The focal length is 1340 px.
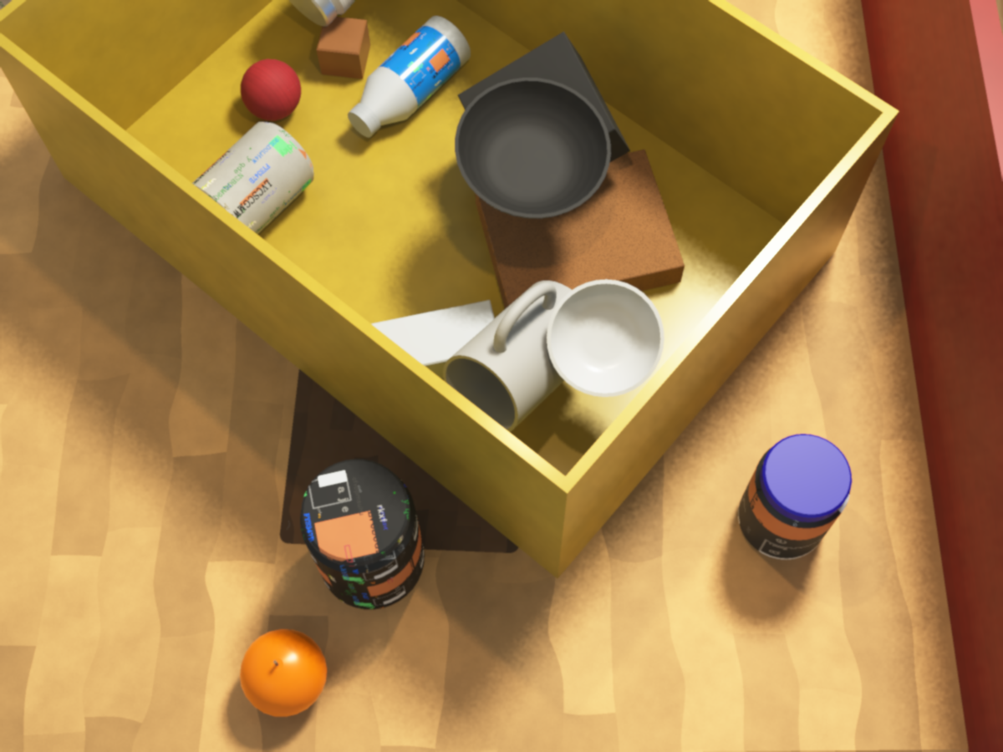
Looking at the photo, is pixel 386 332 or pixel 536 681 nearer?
pixel 536 681

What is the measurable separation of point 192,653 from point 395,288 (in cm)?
36.3

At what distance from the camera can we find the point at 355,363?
1.03 metres

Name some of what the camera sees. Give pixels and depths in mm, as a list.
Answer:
- box [589,237]: 1190 mm
- bottle [410,75]: 1240 mm

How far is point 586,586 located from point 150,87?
2.043 feet

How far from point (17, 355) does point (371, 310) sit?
0.32 metres

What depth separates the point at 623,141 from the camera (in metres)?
1.15

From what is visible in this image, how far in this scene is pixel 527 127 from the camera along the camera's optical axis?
1.13m

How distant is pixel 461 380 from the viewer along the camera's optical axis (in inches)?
43.36

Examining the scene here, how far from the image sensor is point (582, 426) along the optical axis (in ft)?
3.78

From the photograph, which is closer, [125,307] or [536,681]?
[536,681]

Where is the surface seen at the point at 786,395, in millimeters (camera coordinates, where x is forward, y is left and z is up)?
(1166, -248, -17)

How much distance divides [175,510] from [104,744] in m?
0.20

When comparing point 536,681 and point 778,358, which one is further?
point 778,358

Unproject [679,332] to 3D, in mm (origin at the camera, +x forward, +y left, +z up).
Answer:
(1188, -157, 39)

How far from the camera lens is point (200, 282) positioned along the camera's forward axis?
119.5 centimetres

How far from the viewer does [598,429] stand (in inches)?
45.34

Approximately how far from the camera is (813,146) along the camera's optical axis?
3.651 feet
